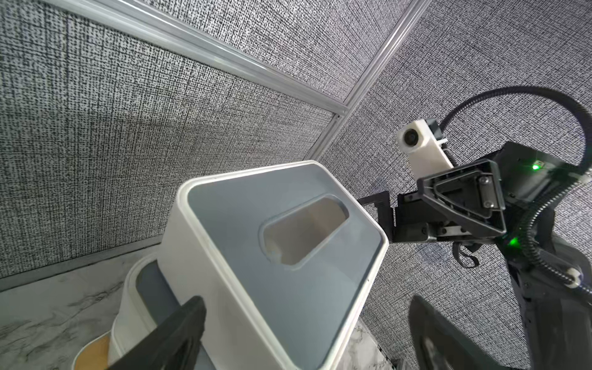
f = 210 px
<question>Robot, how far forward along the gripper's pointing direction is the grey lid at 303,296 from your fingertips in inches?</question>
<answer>approximately 0.7 in</answer>
